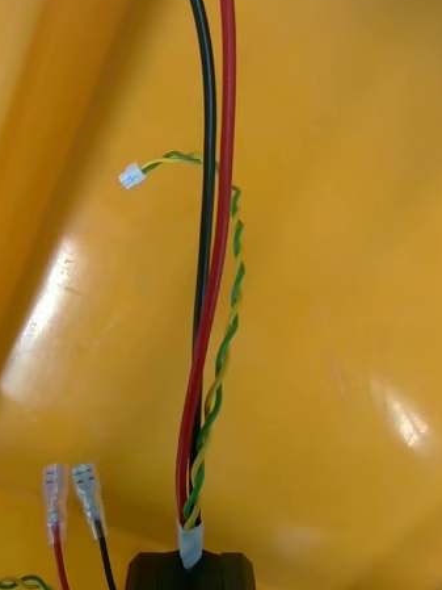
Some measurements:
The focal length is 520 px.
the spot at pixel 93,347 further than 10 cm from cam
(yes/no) yes
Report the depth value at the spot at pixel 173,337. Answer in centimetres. 21.3 cm
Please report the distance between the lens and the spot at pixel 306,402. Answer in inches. 9.0 in
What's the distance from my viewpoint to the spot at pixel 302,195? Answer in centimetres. 18.8 cm
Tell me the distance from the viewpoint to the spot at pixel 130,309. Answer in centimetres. 20.7 cm
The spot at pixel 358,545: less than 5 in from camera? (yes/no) no
